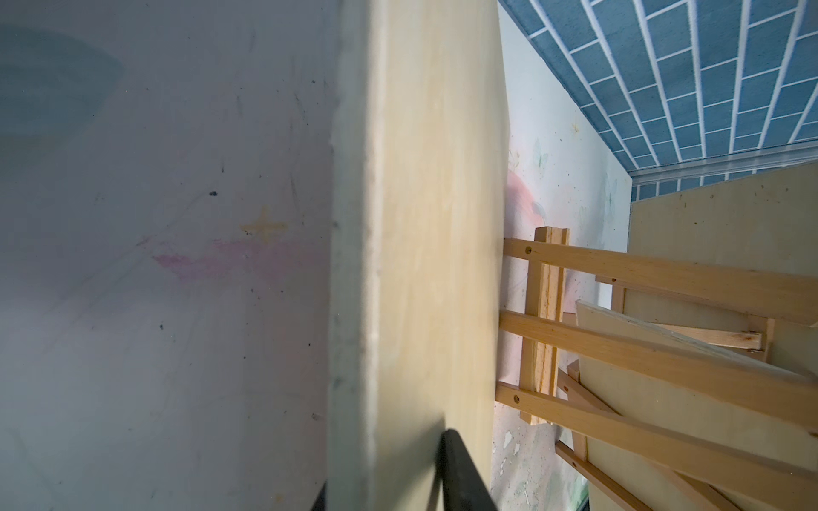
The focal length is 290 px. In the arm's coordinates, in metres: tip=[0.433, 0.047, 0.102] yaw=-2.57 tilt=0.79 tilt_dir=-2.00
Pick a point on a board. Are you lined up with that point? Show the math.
Board: at (421, 116)
Going straight down, the gripper lands at: (295, 357)
Gap right in the image ≈ -0.014 m, after correcting for the viewing angle (in raw pixels, the point is right of the landing spot)
Gap up in the image ≈ 0.084 m
Image right, in the arm's axes = (cos(yaw), sin(yaw)) = (cos(-2.57), sin(-2.57)) = (-0.841, -0.541)
Image up, in the arm's axes = (-sin(yaw), cos(yaw)) = (0.541, -0.841)
Move = gap right × image right + gap up × image up = -0.014 × (-0.841, -0.541) + 0.084 × (0.541, -0.841) = (0.057, -0.063) m
Target = tip + move = (0.433, 0.047) + (0.057, -0.063) = (0.490, -0.016) m
Distance to move = √(0.057² + (-0.063)²) = 0.085 m
Lined up (within 0.02 m)? 0.085 ≥ 0.02, so no
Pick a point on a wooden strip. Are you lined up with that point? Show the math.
Wooden strip: at (711, 463)
Going straight down, the gripper lands at: (295, 357)
Gap right in the image ≈ 0.213 m
Gap up in the image ≈ -0.074 m
Image right, in the arm's axes = (cos(yaw), sin(yaw)) = (cos(-2.57), sin(-2.57)) = (-0.841, -0.541)
Image up, in the arm's axes = (-sin(yaw), cos(yaw)) = (0.541, -0.841)
Move = gap right × image right + gap up × image up = 0.213 × (-0.841, -0.541) + (-0.074) × (0.541, -0.841) = (-0.219, -0.053) m
Target = tip + move = (0.433, 0.047) + (-0.219, -0.053) = (0.214, -0.006) m
Distance to move = √((-0.219)² + (-0.053)²) = 0.225 m
Lined up (within 0.02 m)? 0.225 ≥ 0.02, so no
